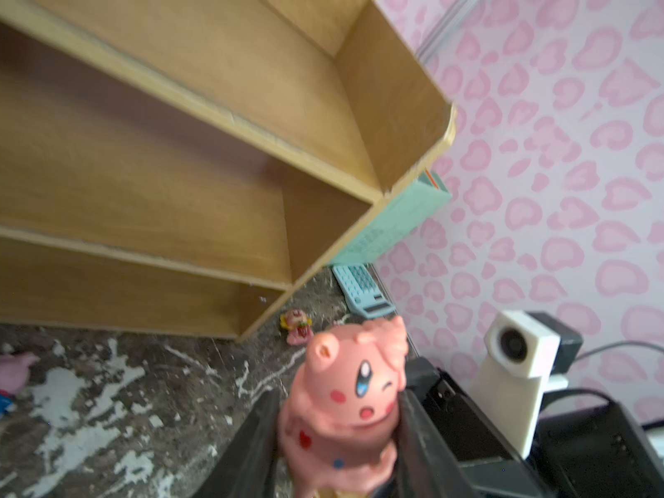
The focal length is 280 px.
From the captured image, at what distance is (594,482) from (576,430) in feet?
0.095

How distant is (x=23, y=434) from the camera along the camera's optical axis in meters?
0.267

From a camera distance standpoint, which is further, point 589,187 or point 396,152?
point 589,187

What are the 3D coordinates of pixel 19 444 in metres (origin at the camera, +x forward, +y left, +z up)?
(0.262, 0.287, -0.169)

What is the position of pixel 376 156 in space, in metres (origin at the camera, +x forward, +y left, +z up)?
(0.262, -0.042, 0.082)

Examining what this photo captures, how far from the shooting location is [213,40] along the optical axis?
0.201m

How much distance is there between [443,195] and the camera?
0.596 m

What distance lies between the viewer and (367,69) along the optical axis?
310 millimetres

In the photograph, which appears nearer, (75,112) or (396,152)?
(396,152)

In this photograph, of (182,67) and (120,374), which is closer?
(182,67)

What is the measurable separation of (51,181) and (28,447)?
0.233 m

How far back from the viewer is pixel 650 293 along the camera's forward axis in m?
0.495

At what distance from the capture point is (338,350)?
78 mm

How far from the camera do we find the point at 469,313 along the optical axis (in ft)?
2.328

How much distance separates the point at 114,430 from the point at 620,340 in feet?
2.696

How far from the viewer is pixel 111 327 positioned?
1.096ft

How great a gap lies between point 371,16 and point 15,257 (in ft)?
1.565

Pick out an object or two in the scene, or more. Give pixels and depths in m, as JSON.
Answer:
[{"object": "plastic toy", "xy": [349, 401], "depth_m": 0.075}]
